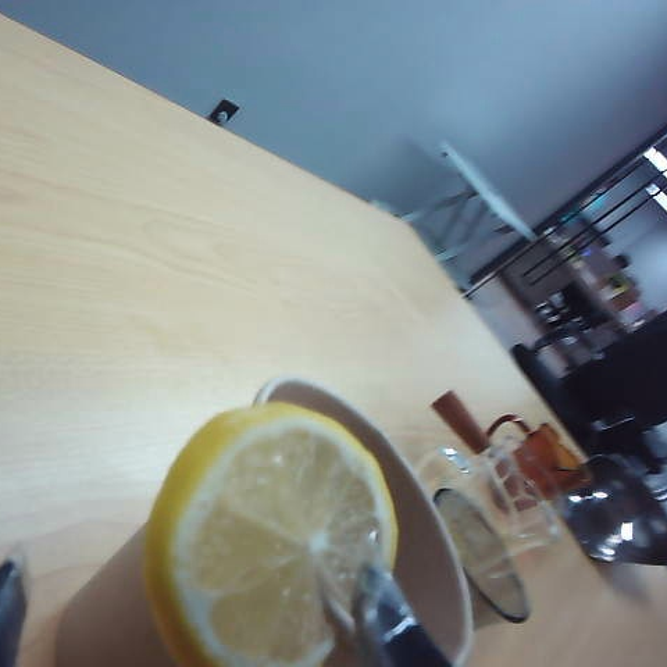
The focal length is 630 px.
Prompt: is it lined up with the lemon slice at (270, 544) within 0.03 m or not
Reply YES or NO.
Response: YES

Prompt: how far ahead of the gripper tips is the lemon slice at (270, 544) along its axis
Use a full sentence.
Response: Moving straight along its axis, the tool tip reaches the level of the lemon slice at (270, 544) after 0.015 m.

